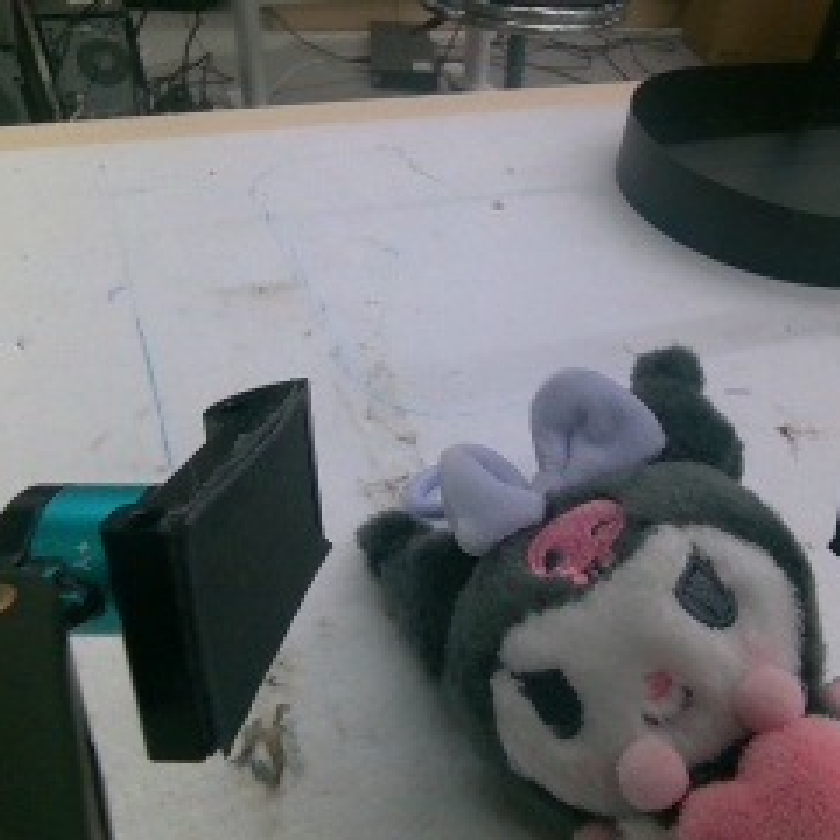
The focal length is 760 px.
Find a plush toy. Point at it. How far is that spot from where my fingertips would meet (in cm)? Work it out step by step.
Where the fingertips would meet: pixel (579, 470), depth ≈ 11.4 cm
Plush toy: pixel (603, 610), depth ≈ 12.3 cm
Ahead = object depth - fingertip depth = 12.3 - 11.4 = 0.9 cm
Right of the fingertips ≈ 0.5 cm
Down from the fingertips ≈ 2.3 cm
Distance = √(ahead² + right² + down²) = √(0.9² + 0.5² + 2.3²) = 2.5 cm
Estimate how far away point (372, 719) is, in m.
0.157
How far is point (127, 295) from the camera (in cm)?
25.0
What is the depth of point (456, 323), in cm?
25.7
